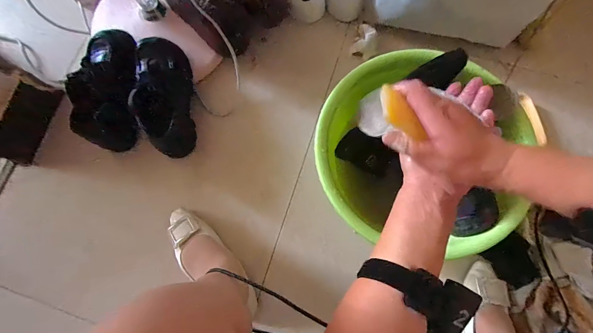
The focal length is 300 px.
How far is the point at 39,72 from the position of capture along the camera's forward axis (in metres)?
0.74

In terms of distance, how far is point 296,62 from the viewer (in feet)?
2.31

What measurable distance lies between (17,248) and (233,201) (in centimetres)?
44.2

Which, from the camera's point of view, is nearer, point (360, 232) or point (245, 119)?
point (360, 232)

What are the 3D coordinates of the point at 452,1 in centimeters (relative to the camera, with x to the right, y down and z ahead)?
(29.8, -31.4, 57.6)

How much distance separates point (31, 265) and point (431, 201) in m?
0.77

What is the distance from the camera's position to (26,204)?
2.235ft

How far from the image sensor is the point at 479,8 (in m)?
0.60

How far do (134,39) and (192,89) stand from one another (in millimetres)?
171

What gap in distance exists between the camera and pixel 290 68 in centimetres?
69.9

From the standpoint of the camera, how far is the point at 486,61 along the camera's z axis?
69.9 centimetres

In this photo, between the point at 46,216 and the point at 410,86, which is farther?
the point at 46,216

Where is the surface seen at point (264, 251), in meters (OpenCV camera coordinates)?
(-0.067, 0.176, 0.626)

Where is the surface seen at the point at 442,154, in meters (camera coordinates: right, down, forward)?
(0.139, -0.012, 0.288)

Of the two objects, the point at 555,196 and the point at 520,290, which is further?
the point at 520,290

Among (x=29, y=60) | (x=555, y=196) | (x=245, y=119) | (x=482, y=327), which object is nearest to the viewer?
(x=555, y=196)

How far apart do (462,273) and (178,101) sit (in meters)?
0.67

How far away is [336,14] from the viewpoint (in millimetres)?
726

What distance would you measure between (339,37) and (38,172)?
77.6 cm

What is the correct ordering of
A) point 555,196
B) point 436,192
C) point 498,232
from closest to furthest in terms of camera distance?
point 555,196 → point 436,192 → point 498,232

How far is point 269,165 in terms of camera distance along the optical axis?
2.208ft

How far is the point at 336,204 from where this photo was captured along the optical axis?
1.600 ft

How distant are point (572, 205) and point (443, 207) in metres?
0.10
